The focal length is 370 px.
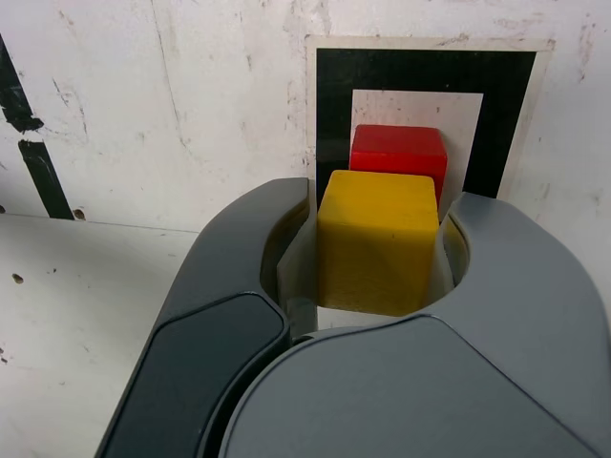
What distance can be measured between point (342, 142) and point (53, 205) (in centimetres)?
20.3

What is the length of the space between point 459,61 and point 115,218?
0.23 metres

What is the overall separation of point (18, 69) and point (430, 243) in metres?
0.24

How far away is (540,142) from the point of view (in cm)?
18.0

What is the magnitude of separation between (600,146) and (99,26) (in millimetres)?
254

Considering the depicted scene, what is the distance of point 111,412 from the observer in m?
0.39

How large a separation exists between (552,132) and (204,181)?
0.610 ft

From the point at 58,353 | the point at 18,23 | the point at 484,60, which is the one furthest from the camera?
the point at 58,353

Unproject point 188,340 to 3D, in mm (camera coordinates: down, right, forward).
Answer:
(20, -21, 69)

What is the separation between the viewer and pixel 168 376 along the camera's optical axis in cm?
6.3

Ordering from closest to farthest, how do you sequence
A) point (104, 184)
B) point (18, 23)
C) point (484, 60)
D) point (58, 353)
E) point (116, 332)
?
point (484, 60), point (18, 23), point (104, 184), point (116, 332), point (58, 353)

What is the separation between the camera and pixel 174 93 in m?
0.20

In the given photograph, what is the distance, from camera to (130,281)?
0.924 feet

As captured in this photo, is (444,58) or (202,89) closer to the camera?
(444,58)

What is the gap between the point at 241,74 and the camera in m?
0.19

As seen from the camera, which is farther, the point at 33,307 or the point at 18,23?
the point at 33,307

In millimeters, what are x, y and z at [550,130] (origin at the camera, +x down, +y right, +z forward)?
(-48, 119, 177)

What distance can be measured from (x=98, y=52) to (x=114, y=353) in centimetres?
25.5

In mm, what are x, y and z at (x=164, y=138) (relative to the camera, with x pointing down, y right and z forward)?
(-52, -80, 214)

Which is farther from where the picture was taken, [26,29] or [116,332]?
[116,332]

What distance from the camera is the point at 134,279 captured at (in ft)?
0.92

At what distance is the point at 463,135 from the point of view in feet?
0.61

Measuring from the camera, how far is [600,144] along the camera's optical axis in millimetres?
176
